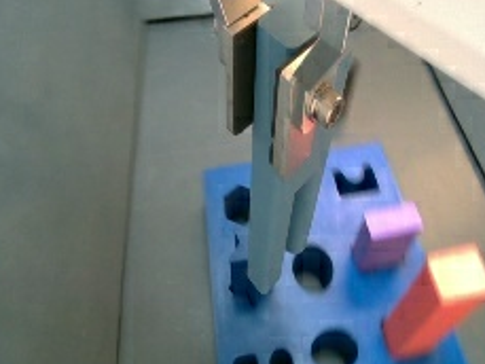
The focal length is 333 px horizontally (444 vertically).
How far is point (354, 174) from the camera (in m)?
0.401
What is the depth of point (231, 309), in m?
0.328
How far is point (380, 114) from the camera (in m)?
0.517
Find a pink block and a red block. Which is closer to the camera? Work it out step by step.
Pink block: pixel (391, 234), depth ~ 30.7 cm
Red block: pixel (441, 301), depth ~ 22.8 cm
Comparison: 22.8 < 30.7
Closer: red block
